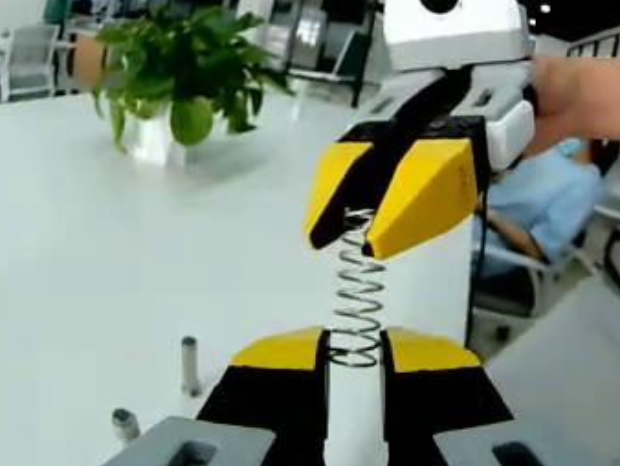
### Farther one, pixel (450,46) or pixel (48,296)? Tell me briefly.
Measured from the camera, the farther of pixel (450,46) and pixel (48,296) is pixel (48,296).

### Farther one, pixel (397,109) or pixel (21,81)? Tell me briefly.
Measured from the camera, the farther of pixel (397,109) and pixel (21,81) is pixel (21,81).

### Farther one, pixel (294,364) or pixel (501,276)? Tell me briefly.
Measured from the camera, the farther of pixel (294,364) and pixel (501,276) is pixel (501,276).

### I need the actual distance from pixel (294,364) to pixel (450,46), not the on-screen one. Report lengths in cm. Tell me briefly.
Taking depth into account, pixel (294,364) and pixel (450,46) are 17.1 cm apart.

### Work out how far pixel (305,32) is from the camera's viewpoint. Report lengths in cm. Tell me briefly.
The distance from the camera to pixel (305,32) is 516.1 cm.

